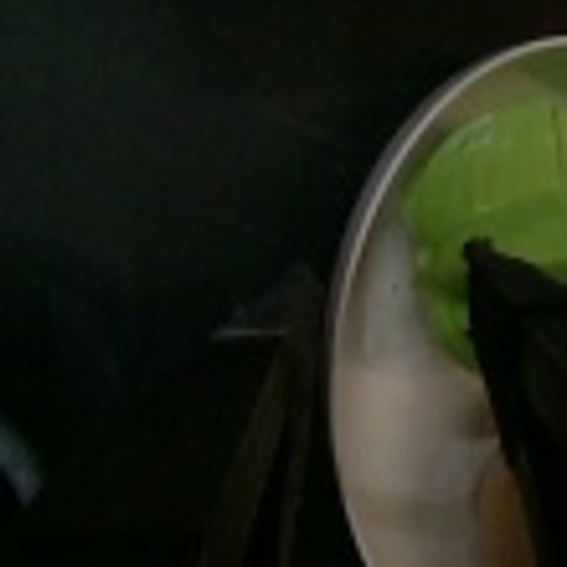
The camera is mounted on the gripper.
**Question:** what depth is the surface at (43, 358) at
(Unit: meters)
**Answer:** Around 0.19 m

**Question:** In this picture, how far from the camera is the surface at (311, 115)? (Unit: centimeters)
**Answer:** Around 19 cm

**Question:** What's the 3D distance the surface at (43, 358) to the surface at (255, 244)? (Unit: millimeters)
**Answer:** Around 51 mm

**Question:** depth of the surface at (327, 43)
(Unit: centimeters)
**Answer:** Around 19 cm

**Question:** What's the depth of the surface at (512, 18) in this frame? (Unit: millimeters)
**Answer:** Around 194 mm

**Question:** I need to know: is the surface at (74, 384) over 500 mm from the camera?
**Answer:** Nope

